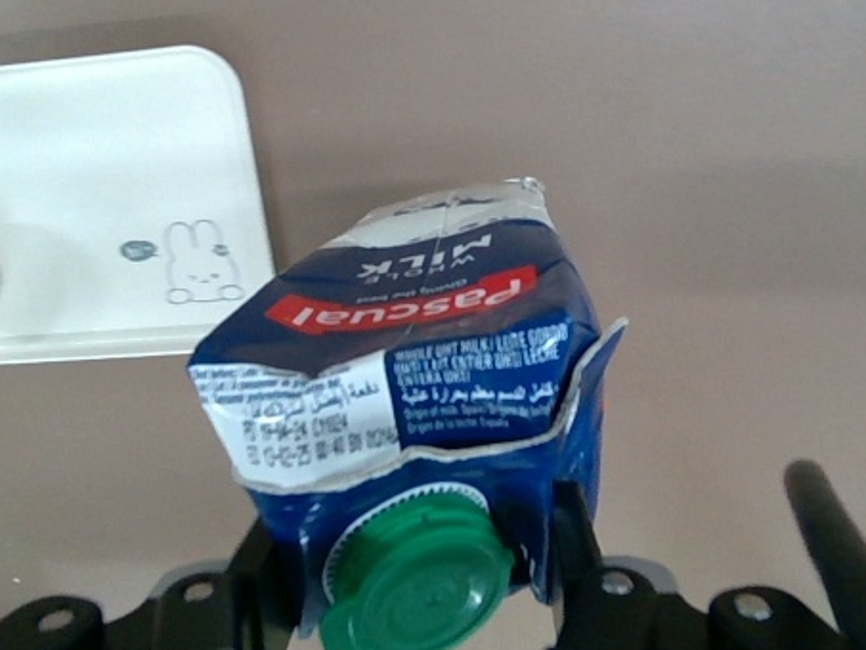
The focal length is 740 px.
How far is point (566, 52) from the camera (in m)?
0.480
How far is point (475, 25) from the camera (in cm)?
48.0
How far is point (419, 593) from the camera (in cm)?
12.5
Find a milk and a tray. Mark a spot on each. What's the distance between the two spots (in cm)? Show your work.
Milk: at (413, 339), depth ~ 12.3 cm
Tray: at (88, 195), depth ~ 53.1 cm
Offset across the image ~ 27.3 cm
Depth offset = 53.1 - 12.3 = 40.8 cm
Total distance = sqrt(offset across the image**2 + depth offset**2) = sqrt(27.3**2 + 40.8**2) = 49.1 cm
